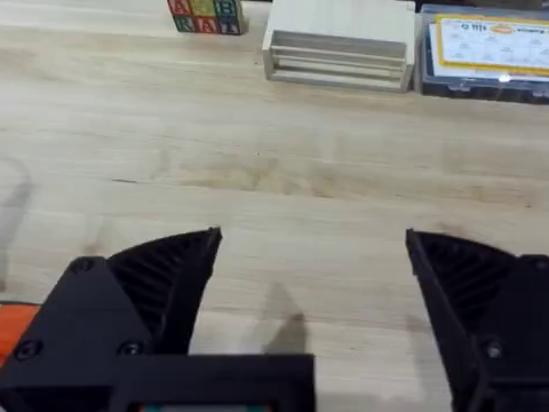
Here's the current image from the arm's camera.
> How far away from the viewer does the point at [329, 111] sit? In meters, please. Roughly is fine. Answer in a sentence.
Along the camera's viewing axis, the point at [329, 111] is 0.52 meters out.
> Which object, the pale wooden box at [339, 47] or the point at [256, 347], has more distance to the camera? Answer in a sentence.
Between the pale wooden box at [339, 47] and the point at [256, 347], the greater distance from the camera belongs to the pale wooden box at [339, 47].
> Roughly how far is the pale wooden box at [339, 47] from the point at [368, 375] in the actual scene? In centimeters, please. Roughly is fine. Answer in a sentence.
The estimated distance from the point at [368, 375] to the pale wooden box at [339, 47] is 38 centimeters.
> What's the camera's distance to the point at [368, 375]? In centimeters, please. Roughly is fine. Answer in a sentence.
The point at [368, 375] appears at a camera distance of 38 centimeters.
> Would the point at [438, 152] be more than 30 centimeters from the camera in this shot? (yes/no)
yes
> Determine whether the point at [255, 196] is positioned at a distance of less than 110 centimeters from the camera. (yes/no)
yes
